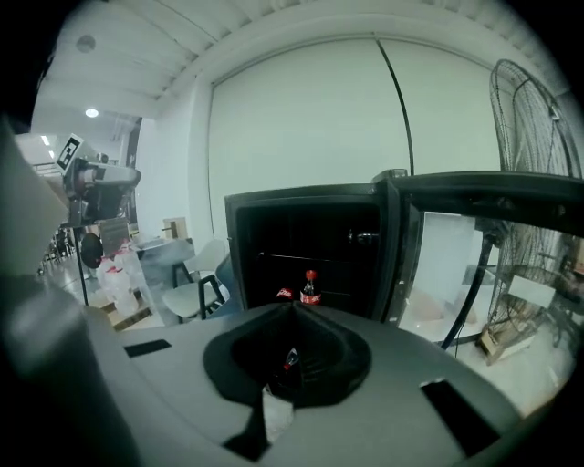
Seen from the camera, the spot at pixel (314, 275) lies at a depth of 0.366 metres.
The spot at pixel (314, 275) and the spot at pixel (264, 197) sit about 0.241 metres from each other.
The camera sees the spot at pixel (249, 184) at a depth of 1.074 metres.
